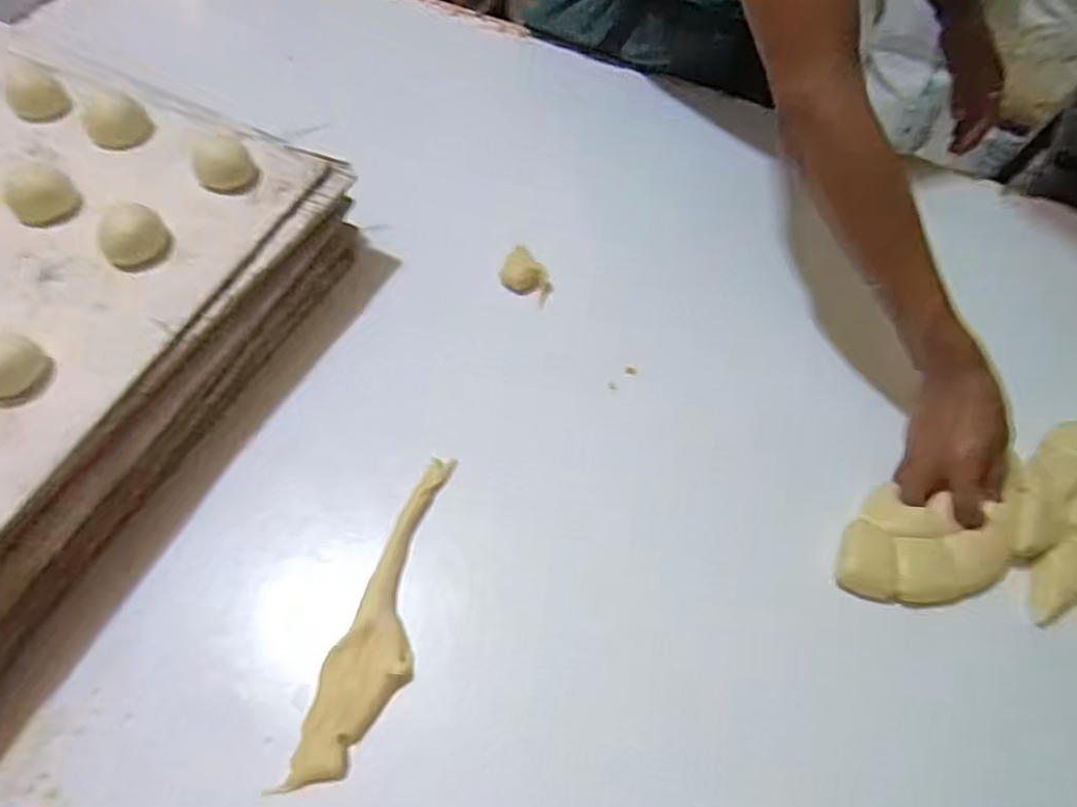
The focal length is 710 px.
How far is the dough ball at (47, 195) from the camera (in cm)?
57.1
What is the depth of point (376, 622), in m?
0.53
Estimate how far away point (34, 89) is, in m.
0.62
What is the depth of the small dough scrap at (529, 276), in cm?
69.6
